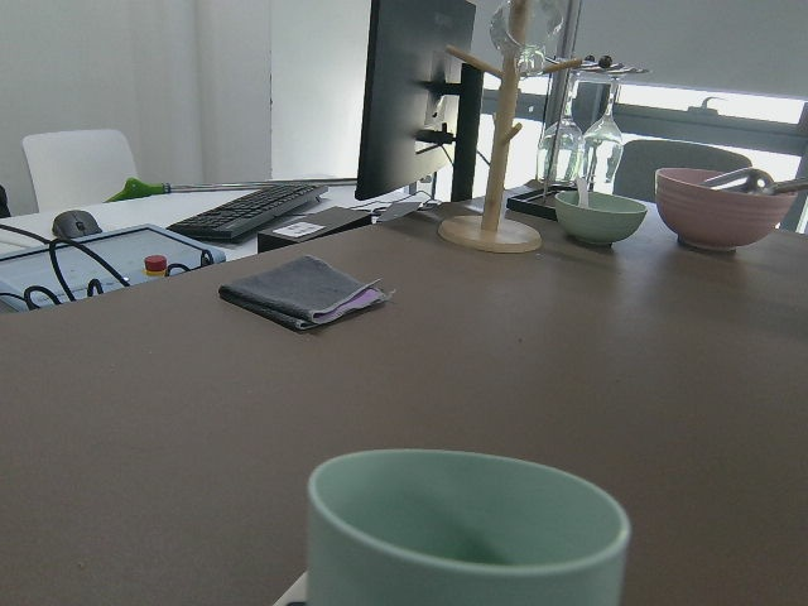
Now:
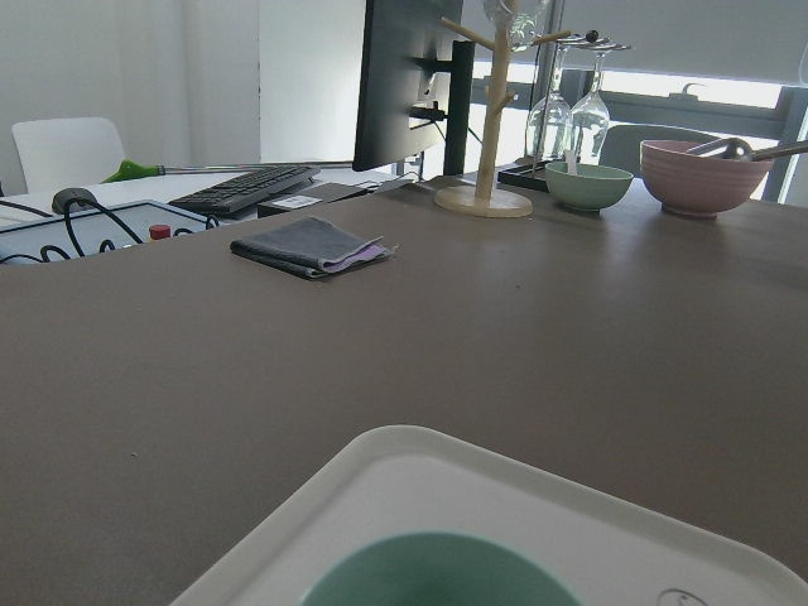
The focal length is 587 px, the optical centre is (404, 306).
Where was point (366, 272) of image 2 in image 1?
[360, 321]
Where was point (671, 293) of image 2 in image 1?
[684, 347]
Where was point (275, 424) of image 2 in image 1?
[240, 524]
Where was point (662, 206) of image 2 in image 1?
[678, 238]
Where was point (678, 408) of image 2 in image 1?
[688, 501]
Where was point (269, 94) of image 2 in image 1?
[281, 106]
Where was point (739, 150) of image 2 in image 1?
[759, 182]
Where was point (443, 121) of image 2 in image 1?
[451, 144]
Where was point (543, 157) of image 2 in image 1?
[555, 181]
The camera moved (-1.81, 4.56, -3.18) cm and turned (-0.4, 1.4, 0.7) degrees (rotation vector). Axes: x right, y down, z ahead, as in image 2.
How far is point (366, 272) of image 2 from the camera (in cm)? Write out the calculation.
In image 1: (360, 321)
Lens distortion: small
Without the rotation = (360, 321) rotated by (0.4, -1.4, -0.7) degrees = (346, 318)
Shift in y = 318 − 272 = 46 px
Pixels from centre = 318 − 306 = 12 px
Depth = (focal length × move down − pixels from centre × move ahead) / shift = (587 × 4.56 − 12 × (-3.18)) / 46 = (2676.72 − (-38.16)) / 46 = 2714.88 / 46 = 59.0 cm
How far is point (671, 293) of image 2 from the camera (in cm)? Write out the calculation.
In image 1: (684, 347)
Lens distortion: small
Without the rotation = (684, 347) rotated by (0.4, -1.4, -0.7) degrees = (667, 339)
Shift in y = 339 − 293 = 46 px
Pixels from centre = 339 − 306 = 33 px
Depth = (focal length × move down − pixels from centre × move ahead) / shift = (587 × 4.56 − 33 × (-3.18)) / 46 = (2676.72 − (-104.94)) / 46 = 2781.66 / 46 = 60.5 cm
